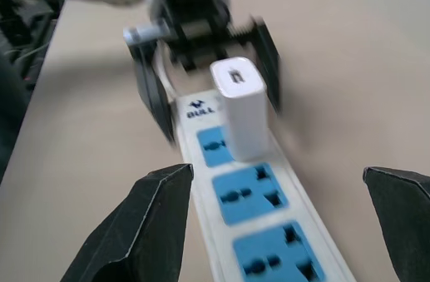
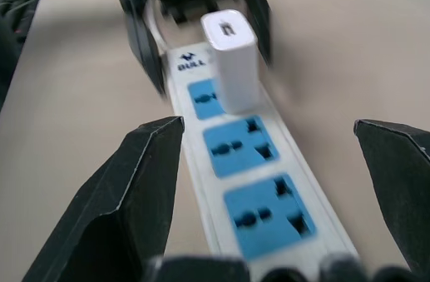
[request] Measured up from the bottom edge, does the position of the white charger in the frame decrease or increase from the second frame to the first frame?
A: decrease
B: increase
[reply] A
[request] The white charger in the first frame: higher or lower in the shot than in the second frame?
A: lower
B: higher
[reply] A
